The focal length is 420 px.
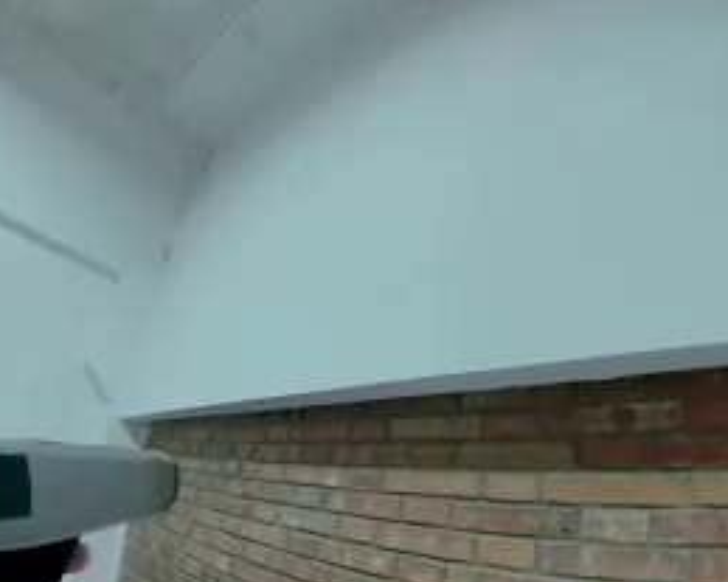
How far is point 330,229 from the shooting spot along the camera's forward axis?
3.853 ft

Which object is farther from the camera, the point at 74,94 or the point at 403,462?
the point at 74,94

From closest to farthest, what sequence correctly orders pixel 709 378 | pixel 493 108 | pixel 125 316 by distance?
pixel 709 378 < pixel 493 108 < pixel 125 316

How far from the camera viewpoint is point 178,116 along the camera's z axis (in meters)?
2.457

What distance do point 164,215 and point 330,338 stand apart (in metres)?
1.847

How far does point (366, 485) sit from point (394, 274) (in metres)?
0.457

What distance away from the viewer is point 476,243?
0.780m

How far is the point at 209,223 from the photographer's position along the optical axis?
200.8cm

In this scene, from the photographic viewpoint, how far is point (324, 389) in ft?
2.862

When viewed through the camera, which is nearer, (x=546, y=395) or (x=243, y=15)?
(x=546, y=395)

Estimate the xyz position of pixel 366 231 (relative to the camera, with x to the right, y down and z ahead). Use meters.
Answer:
(0.006, -0.143, 1.042)

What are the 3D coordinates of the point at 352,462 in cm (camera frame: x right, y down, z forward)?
(-3.2, 38.3, 90.5)

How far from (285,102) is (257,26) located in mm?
384

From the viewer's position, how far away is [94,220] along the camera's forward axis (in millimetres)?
2077

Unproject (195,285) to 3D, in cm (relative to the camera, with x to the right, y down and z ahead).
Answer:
(-69.3, -3.8, 174.5)

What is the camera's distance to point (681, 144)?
1.921ft

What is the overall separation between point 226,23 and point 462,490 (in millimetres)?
2186

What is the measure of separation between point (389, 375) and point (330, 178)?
762 millimetres

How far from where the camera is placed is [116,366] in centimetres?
193.8

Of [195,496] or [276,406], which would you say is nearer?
[276,406]

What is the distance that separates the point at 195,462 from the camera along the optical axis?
4.631 ft

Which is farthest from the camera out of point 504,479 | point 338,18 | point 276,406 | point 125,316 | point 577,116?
point 125,316

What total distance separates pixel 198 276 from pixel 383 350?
1.221 m
